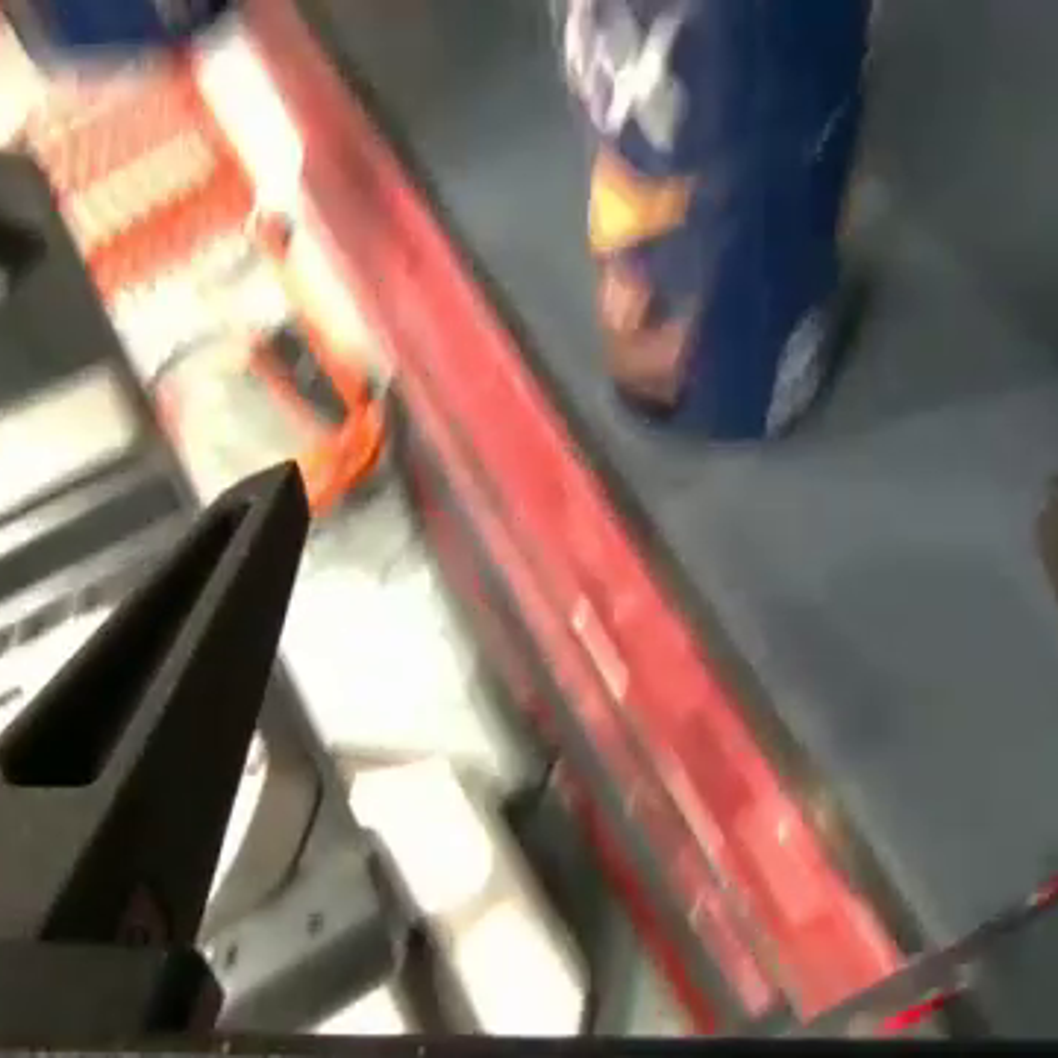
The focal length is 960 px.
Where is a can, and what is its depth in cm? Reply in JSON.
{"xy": [715, 83], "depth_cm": 15.5}
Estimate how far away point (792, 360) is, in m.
0.234
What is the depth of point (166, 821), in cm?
8.4
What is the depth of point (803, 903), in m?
0.238
